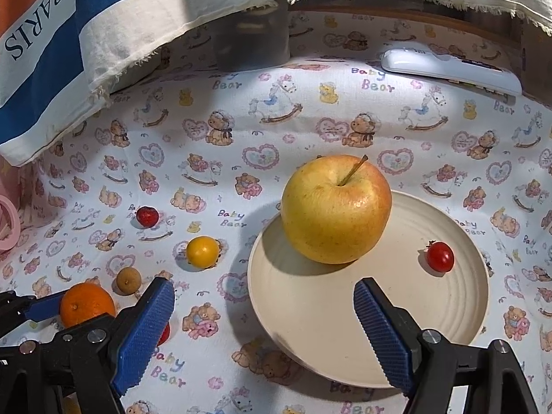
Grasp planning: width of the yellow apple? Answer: 3.3 in
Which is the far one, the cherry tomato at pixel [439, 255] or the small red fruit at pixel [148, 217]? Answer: the small red fruit
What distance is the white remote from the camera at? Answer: 7.1 in
